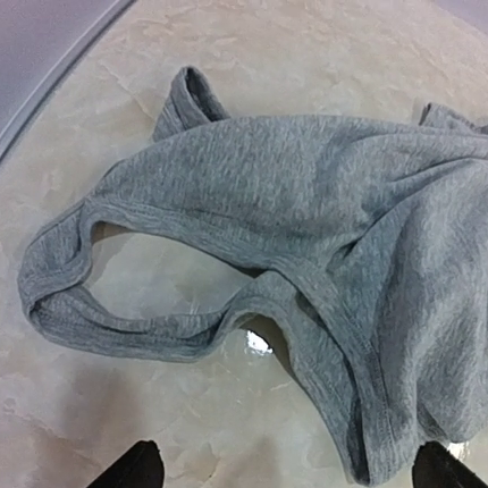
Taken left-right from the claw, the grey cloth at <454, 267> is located 3.4 in to the right.
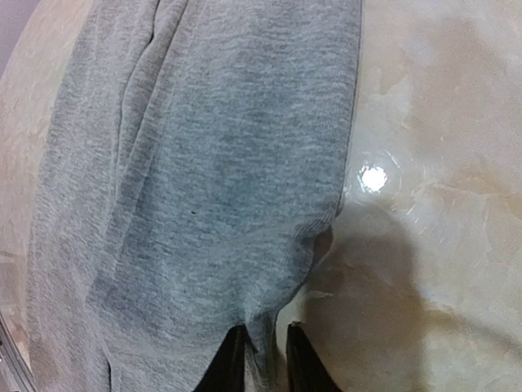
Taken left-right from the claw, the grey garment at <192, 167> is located 1.2 in to the left.
